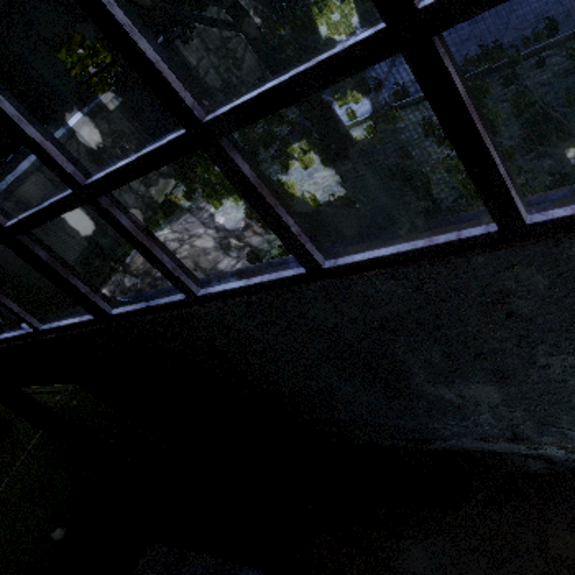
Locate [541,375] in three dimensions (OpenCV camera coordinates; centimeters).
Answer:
(166, 56, 339)

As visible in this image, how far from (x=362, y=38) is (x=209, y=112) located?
41.1 inches

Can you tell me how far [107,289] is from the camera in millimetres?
14533

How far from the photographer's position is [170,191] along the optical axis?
17.3m

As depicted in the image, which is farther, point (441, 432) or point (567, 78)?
point (567, 78)

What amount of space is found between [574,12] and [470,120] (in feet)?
31.9

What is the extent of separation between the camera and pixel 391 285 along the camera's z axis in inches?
127

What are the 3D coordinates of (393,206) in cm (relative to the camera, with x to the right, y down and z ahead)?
(173, -135, 838)

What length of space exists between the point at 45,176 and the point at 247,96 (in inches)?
528

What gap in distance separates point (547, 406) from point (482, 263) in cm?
148

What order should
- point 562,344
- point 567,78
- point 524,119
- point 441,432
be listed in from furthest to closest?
point 567,78 > point 524,119 > point 441,432 > point 562,344

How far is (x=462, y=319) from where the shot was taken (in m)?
3.24

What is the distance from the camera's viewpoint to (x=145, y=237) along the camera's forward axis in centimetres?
397

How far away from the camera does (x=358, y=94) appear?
12.7m

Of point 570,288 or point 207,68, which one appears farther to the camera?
point 207,68

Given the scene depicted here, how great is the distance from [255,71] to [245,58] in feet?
2.13

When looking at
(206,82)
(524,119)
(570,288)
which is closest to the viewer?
(570,288)

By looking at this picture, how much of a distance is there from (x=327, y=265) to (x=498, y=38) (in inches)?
386

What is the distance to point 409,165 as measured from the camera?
932 centimetres

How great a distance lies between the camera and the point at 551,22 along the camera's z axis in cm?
969

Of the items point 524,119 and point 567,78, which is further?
point 567,78

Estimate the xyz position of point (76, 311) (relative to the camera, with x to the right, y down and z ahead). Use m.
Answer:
(-4.15, 0.41, 10.73)

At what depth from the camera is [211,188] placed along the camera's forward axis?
46.8 ft
